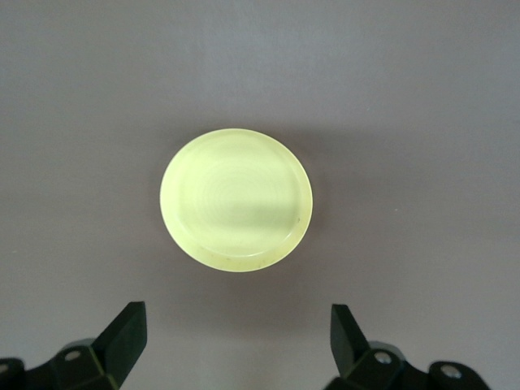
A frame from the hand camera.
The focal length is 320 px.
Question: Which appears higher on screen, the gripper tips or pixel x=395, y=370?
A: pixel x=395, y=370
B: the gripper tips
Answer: B

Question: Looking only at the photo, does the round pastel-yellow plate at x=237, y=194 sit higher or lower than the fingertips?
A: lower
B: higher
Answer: B

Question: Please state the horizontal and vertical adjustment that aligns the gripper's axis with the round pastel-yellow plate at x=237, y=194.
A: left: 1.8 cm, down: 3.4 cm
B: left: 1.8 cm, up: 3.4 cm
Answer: B

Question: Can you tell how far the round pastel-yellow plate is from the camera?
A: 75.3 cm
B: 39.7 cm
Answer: B

